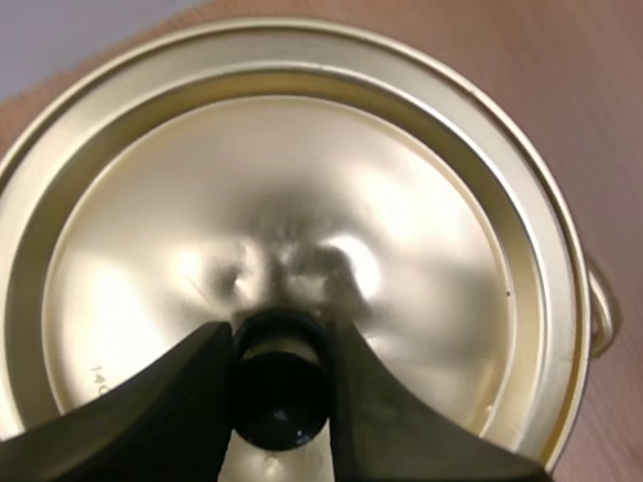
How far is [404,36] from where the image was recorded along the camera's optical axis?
0.270m

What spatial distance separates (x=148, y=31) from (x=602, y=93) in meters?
0.255

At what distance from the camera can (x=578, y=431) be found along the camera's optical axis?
0.257 meters

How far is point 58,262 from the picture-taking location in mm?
156

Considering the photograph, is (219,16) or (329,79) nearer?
(329,79)

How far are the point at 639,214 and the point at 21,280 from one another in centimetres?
28.1

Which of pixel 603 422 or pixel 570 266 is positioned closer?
pixel 570 266

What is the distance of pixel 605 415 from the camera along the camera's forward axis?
257mm

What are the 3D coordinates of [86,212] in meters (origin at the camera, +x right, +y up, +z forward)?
(-0.072, 0.009, 0.156)

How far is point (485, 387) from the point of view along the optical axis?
0.508 feet

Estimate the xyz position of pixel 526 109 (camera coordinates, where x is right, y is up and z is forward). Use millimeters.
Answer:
(111, 71, 264)

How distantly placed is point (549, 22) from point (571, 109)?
5.1 centimetres

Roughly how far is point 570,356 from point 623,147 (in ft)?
0.545

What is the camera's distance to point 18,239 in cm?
14.7

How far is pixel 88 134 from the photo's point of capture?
0.148m

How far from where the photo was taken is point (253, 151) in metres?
0.154
